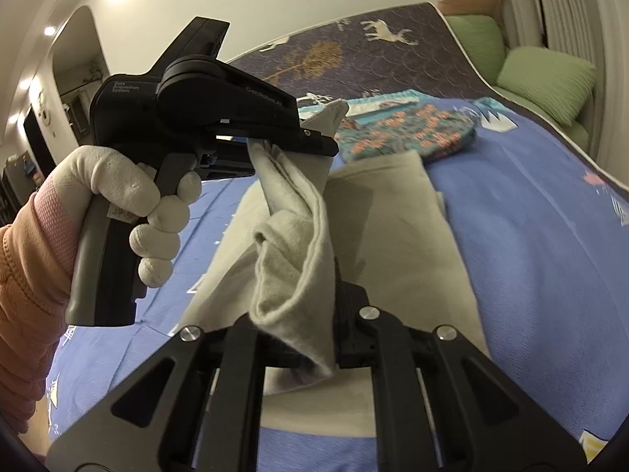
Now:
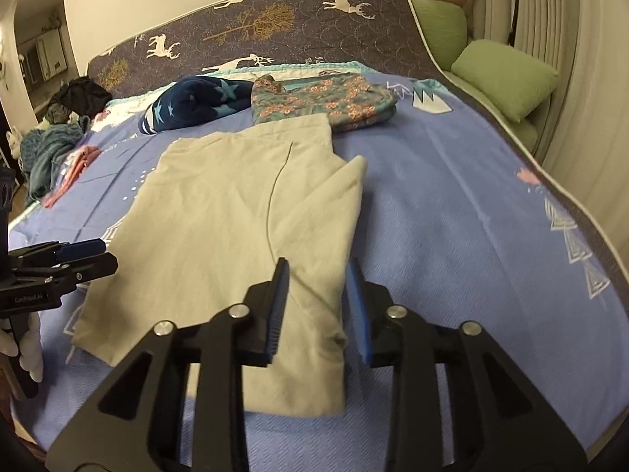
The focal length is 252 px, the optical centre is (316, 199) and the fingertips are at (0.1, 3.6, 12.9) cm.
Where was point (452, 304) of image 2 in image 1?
[567, 303]
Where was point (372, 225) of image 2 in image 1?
[487, 247]
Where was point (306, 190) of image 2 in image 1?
[422, 223]
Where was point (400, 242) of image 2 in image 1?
[520, 258]
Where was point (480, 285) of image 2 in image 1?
[582, 285]
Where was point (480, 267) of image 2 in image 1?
[579, 269]
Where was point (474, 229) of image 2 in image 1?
[567, 236]
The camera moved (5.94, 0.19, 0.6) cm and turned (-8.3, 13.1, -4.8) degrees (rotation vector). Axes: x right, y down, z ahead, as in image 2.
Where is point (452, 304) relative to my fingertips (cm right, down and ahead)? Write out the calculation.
In image 1: (567, 303)
Lens distortion: too large to triangulate
Depth by eye ≈ 15.2 cm
Right of the camera ≈ 9.9 cm
Down from the camera ≈ 7.6 cm
From the fingertips = (right, down, depth) - fingertips = (9.9, 7.6, 15.2) - (0.1, 3.6, 12.9) = (9.8, 4.0, 2.3) cm
Would closing now pinch that exact spot? no
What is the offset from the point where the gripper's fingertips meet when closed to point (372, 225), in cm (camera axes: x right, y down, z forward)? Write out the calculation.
In image 1: (487, 247)
Lens distortion: too large to triangulate
Depth by eye ≈ 21.1 cm
Right of the camera = (x - centre x) × depth / focal length = (372 - 316) × 21.1 / 252 = 4.7 cm
Down from the camera = (y - centre y) × depth / focal length = (225 - 199) × 21.1 / 252 = 2.2 cm
From the fingertips = (right, down, depth) - fingertips = (4.7, 2.2, 21.1) - (0.1, 3.6, 12.9) = (4.6, -1.4, 8.2) cm
Would closing now pinch that exact spot? no
